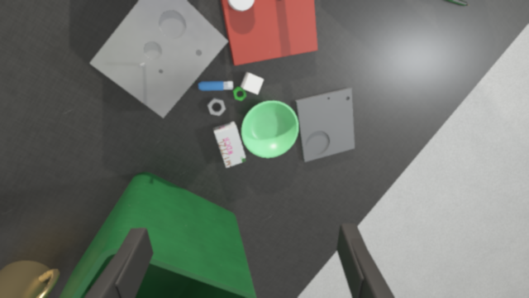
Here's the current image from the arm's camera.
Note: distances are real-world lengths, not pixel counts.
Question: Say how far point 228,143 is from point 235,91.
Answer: About 8.7 cm.

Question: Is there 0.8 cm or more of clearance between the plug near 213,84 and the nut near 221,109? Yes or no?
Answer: Yes.

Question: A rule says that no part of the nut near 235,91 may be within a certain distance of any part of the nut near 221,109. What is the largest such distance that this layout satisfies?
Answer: About 2.1 cm.

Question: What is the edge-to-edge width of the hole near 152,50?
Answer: About 2.3 cm.

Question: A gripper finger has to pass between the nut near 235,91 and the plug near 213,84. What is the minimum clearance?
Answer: About 0.5 cm.

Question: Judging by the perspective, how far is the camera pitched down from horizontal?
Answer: About 65°.

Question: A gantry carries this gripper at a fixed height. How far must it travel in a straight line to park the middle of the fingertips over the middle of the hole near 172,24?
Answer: About 13.1 cm.

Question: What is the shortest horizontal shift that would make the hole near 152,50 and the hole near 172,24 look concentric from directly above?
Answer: About 4.2 cm.

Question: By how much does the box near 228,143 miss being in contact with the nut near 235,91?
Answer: About 4.0 cm.

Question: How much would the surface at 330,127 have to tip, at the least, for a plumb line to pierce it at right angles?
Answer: About 0°.

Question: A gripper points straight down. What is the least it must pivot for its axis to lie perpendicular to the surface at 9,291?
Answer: About 88°.

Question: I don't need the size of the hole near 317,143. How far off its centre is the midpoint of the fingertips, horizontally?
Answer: About 21.3 cm.

